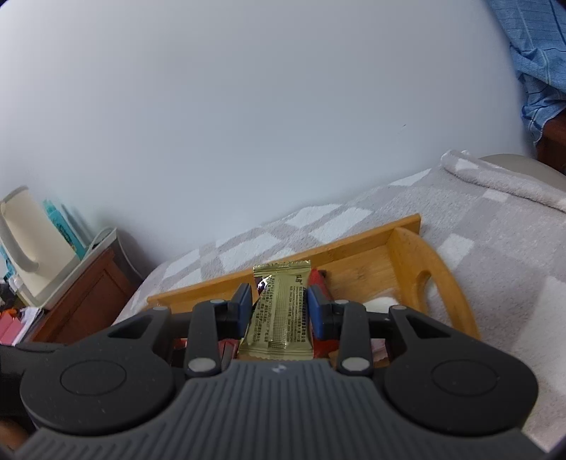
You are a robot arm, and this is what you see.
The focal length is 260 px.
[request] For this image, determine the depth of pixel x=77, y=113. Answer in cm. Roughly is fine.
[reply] 46 cm
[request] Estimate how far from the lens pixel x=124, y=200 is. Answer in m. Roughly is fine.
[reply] 0.57 m
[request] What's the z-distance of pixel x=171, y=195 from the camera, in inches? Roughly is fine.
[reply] 21 in
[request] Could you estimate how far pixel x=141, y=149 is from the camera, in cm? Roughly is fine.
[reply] 49 cm
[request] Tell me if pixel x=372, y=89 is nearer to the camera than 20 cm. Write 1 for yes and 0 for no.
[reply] 0
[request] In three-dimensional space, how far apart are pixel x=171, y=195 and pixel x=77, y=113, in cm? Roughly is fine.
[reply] 34 cm
